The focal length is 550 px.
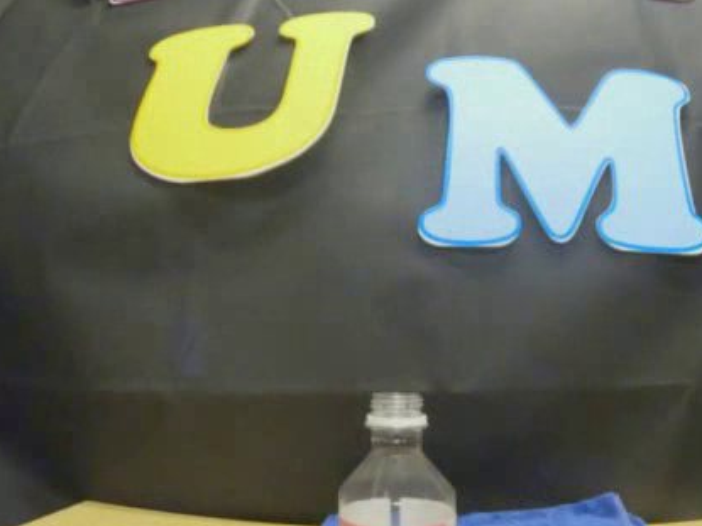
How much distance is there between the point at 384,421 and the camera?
10.09 inches

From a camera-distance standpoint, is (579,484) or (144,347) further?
(144,347)

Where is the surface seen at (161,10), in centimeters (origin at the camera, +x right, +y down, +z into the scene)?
(-33.5, -48.4, 77.1)

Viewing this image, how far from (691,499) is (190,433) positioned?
62.7 cm

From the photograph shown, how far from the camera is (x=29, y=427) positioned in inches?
25.00

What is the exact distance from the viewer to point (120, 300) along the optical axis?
64.8cm

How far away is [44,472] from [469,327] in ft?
2.038

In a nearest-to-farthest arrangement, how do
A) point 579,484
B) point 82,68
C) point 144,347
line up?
point 579,484 → point 144,347 → point 82,68

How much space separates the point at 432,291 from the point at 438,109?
0.878ft

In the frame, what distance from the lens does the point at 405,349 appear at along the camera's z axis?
58.8 cm

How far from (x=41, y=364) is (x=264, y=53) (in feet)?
1.826

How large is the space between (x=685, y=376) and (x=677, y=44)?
0.570 metres

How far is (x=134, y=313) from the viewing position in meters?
0.642

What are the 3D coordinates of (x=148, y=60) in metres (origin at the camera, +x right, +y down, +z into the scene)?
(-0.325, -0.364, 0.743)

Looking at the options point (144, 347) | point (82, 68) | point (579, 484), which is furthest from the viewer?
point (82, 68)

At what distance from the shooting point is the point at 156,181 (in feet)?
2.234

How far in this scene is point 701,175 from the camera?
0.600 metres

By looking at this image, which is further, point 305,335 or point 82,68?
point 82,68

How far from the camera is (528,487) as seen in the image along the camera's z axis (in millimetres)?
533

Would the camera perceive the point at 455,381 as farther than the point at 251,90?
No

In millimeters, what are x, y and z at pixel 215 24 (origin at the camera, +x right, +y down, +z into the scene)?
(-225, -420, 743)

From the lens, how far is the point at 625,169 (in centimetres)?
60.9

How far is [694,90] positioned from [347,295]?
23.11 inches
